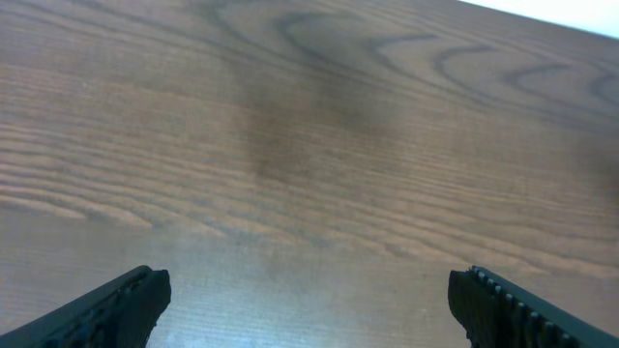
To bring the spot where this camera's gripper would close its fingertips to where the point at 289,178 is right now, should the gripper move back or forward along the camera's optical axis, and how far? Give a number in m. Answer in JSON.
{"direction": "forward", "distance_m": 0.245}

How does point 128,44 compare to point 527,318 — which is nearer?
point 527,318

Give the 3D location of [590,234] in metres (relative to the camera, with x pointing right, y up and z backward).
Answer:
(0.349, -0.076, -0.389)

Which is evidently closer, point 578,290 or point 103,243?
point 103,243

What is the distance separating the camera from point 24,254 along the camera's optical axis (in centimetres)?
28.5

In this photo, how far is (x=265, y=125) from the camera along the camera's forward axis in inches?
13.66

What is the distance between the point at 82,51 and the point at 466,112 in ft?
1.46

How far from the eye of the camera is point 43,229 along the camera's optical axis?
0.29 meters

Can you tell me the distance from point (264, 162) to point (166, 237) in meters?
0.12

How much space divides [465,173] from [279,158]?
224mm

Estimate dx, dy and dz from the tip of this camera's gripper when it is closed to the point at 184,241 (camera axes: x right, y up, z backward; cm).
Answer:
(-12.5, -3.3, -21.5)

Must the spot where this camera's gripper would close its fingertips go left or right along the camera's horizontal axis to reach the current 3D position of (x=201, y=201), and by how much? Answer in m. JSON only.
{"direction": "left", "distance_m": 0.111}

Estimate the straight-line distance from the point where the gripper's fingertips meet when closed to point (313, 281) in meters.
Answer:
0.24

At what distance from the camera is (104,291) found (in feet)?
0.25

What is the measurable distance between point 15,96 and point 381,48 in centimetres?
39.9

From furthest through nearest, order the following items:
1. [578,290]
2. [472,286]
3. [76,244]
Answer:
[578,290] > [76,244] > [472,286]

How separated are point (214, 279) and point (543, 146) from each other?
43.1 centimetres

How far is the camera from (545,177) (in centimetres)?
39.5

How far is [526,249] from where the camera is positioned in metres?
0.37

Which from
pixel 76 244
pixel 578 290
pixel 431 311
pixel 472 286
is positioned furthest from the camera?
pixel 578 290

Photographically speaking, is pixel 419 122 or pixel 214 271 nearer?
pixel 214 271

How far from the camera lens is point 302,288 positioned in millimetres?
320

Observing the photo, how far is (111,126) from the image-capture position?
32.0cm

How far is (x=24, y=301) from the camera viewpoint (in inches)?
10.96

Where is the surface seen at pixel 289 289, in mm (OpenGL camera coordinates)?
(-23, -117, -318)

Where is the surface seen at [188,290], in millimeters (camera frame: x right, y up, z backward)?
(-120, -112, -302)

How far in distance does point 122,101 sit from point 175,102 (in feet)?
0.17
